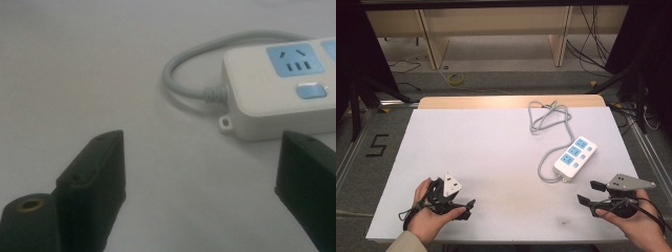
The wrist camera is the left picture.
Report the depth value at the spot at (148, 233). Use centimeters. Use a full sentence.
The estimated depth of the spot at (148, 233) from the camera is 16.1 cm.
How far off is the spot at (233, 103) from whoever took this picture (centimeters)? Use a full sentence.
The z-distance from the camera to the spot at (233, 103) is 18.5 cm.
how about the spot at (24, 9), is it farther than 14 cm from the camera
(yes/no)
Yes
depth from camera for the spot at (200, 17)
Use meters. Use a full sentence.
From where the picture was taken, the spot at (200, 17) is about 0.295 m away.
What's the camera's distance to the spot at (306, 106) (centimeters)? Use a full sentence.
The z-distance from the camera to the spot at (306, 106) is 17.1 cm.
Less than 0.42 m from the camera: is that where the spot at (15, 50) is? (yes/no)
Yes
